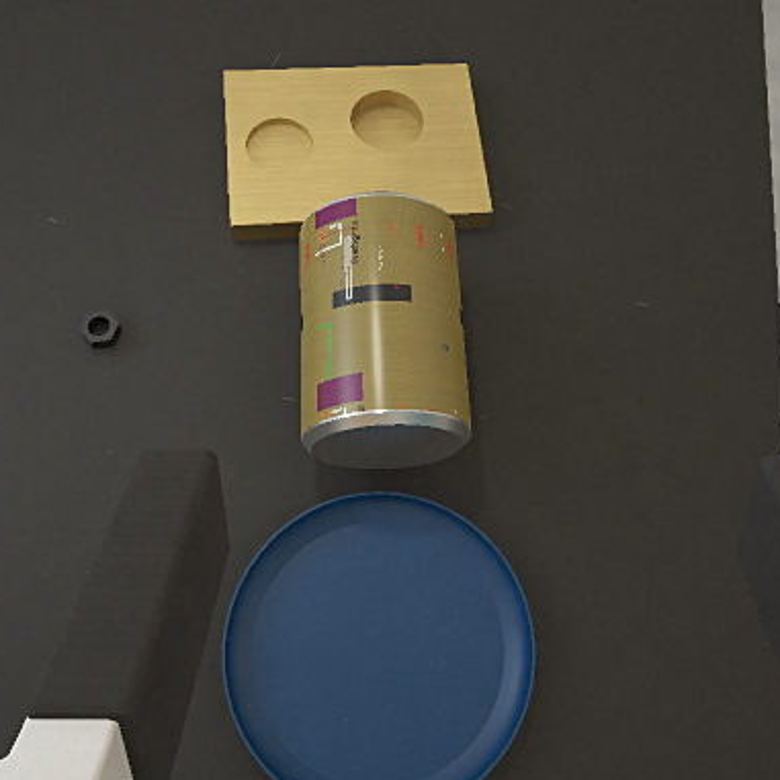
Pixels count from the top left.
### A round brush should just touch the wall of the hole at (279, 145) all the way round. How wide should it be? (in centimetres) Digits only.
3.5

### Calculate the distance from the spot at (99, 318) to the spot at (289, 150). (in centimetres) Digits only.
13.2

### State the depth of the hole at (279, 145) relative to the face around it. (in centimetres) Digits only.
0.5

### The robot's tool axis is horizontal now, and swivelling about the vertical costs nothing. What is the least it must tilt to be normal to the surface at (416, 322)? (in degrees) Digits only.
71

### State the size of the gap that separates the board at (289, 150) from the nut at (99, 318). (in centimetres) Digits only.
7.2

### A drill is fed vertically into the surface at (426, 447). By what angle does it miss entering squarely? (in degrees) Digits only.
90

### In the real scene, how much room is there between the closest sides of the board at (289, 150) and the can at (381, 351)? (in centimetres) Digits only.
1.7

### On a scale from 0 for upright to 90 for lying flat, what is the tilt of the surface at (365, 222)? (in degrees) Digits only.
77

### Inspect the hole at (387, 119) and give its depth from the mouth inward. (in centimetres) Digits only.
1.2

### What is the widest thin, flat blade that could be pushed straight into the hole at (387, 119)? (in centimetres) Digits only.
3.9

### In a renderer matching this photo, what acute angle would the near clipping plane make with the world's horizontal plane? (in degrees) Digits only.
21

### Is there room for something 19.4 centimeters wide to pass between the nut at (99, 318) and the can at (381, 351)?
no

